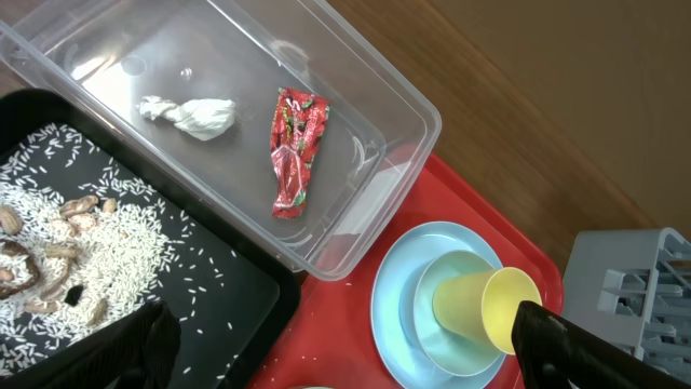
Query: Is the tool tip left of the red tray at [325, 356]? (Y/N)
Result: N
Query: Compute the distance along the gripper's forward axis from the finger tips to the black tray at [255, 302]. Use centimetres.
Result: 17.3
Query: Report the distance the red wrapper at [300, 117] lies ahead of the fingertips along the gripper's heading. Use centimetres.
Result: 28.6
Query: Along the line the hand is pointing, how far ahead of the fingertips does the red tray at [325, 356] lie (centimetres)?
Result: 16.1
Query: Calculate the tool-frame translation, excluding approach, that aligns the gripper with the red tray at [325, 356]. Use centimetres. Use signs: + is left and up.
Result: (2.0, -21.2)
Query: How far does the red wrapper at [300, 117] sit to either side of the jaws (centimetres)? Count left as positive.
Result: 4.7
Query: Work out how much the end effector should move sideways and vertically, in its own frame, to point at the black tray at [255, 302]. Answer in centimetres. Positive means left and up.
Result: (8.3, -15.5)
